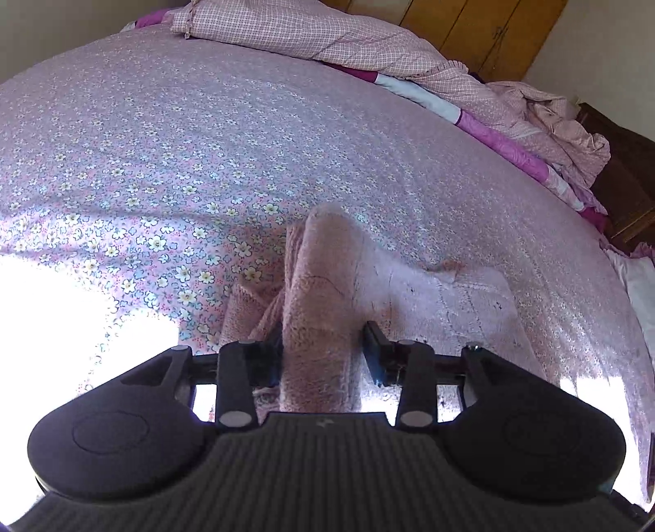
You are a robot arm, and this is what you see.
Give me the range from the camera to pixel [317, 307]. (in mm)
The estimated depth of pixel [317, 307] from the camera is 142 mm.
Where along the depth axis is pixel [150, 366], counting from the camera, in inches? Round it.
Along the camera's viewing axis, pixel [150, 366] is 3 in out.
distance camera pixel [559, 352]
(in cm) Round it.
From where the picture was taken, pixel [559, 352] is about 29 cm away.
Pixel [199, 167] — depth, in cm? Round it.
Pixel [199, 167] lies at roughly 26 cm from the camera.
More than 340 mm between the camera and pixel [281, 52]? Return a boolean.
true
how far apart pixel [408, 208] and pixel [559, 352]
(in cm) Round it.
Straight-line distance, pixel [408, 208] to pixel [559, 352]: 27 cm.
